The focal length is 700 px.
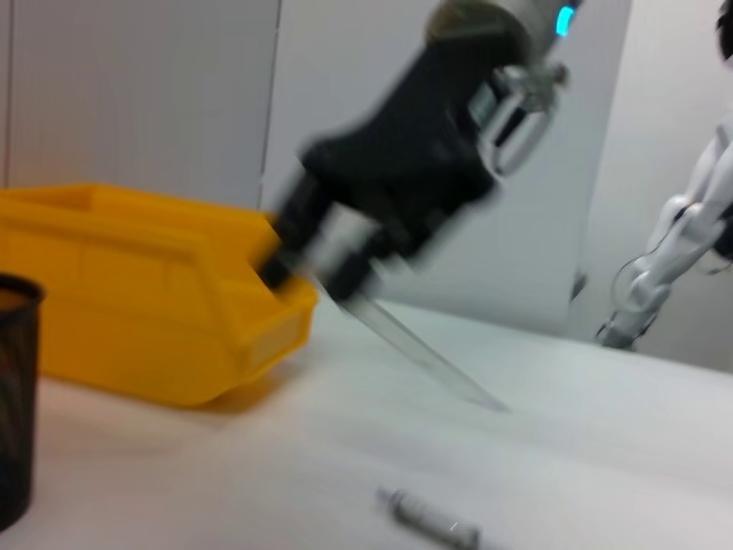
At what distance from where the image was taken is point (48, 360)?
1.584ft

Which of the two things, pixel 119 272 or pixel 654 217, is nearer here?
pixel 119 272

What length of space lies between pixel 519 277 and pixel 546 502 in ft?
1.41

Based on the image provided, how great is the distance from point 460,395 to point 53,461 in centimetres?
30.1

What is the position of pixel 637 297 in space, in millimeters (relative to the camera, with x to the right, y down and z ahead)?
(729, 51, 1841)

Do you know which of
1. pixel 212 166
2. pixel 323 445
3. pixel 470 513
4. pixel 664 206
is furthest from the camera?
pixel 664 206

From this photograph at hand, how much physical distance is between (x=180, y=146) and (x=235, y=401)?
1.056 ft

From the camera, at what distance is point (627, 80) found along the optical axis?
216.0 centimetres

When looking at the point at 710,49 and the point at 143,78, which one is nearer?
the point at 143,78

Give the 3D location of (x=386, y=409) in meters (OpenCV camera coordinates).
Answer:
(0.020, 0.096, 0.508)

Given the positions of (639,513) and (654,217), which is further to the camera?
(654,217)

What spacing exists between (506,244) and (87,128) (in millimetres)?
464

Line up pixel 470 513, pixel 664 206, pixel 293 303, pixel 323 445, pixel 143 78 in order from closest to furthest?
pixel 470 513, pixel 323 445, pixel 293 303, pixel 143 78, pixel 664 206

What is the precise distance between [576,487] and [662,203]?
1.98 metres

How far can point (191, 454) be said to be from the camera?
16.06 inches

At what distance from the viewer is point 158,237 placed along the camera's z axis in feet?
1.40

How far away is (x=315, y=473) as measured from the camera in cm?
40.3

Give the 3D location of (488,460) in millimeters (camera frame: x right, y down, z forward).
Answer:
(83, 117, 450)

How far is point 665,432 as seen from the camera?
53.5cm

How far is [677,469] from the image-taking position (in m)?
0.47

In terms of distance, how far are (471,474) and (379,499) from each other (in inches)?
2.79

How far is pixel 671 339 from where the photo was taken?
2290mm

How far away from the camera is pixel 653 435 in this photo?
1.726ft
